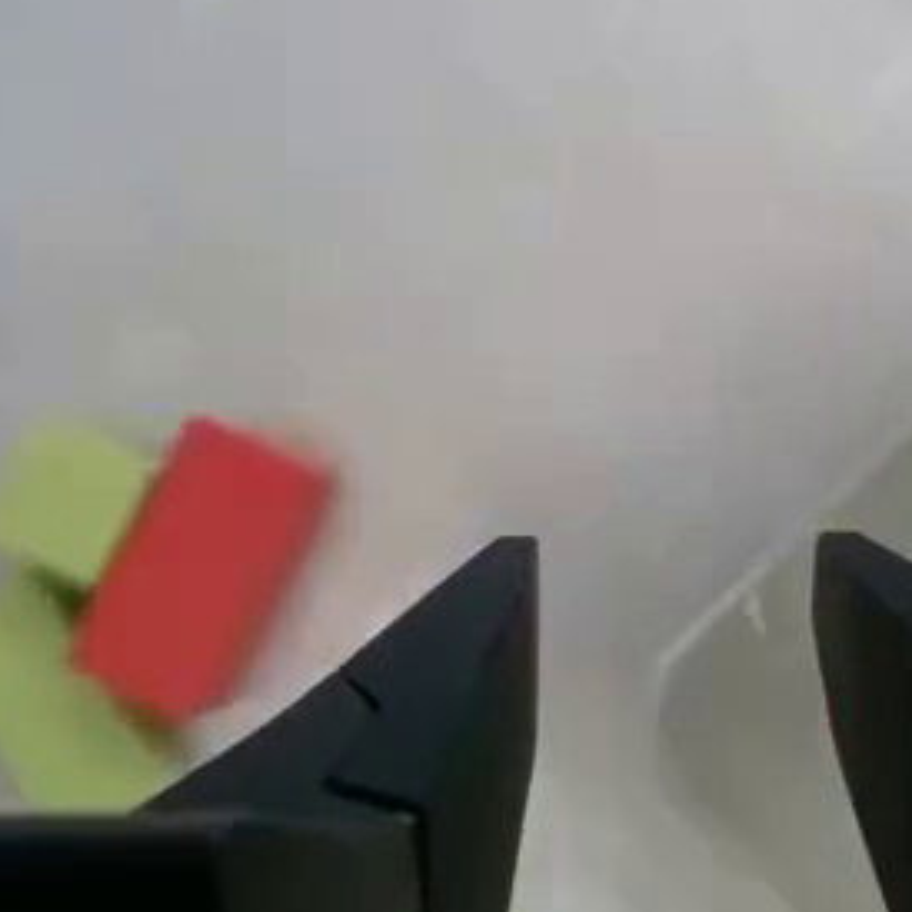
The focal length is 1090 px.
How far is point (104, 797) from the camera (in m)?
0.238
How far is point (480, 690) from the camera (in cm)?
7.4
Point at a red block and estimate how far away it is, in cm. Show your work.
Pixel: (231, 510)
Edges: (129, 704), (266, 446)
Size in the image = √((266 − 129)² + (704 − 446)²) = 292 px
Physical size ≈ 6.1 cm
Depth = focal length × physical size / size in the image = 1090 × 6.1 / 292 = 22.8 cm
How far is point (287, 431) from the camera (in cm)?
27.1
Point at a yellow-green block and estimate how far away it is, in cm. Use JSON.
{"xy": [84, 760], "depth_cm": 23.9}
